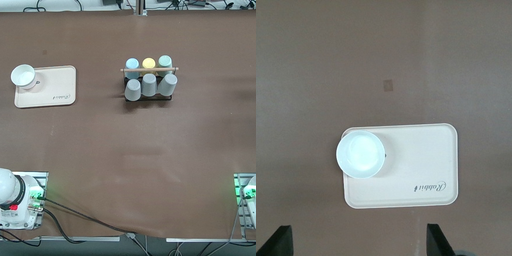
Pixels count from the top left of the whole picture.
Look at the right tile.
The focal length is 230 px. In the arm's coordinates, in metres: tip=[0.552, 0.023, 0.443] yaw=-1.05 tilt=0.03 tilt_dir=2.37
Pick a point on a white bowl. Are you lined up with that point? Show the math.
White bowl: pixel (361, 154)
Going straight down, the gripper lands at: (376, 151)
Offset right in the image ≈ -0.040 m
Offset up in the image ≈ -0.008 m
Image right, in the arm's axes = (cos(yaw), sin(yaw)) = (cos(-1.05), sin(-1.05)) = (0.498, -0.867)
Image up, in the arm's axes = (-sin(yaw), cos(yaw)) = (0.867, 0.498)
Move = offset right * image right + offset up * image up = -0.040 * (0.498, -0.867) + (-0.008) * (0.867, 0.498) = (-0.027, 0.031) m
New position = tip + move = (0.552, 0.023) + (-0.027, 0.031) = (0.525, 0.054) m
Distance to move = sqrt((-0.027)^2 + 0.031^2) = 0.041 m
Lined up (within 0.02 m)? 0.041 >= 0.02, so no
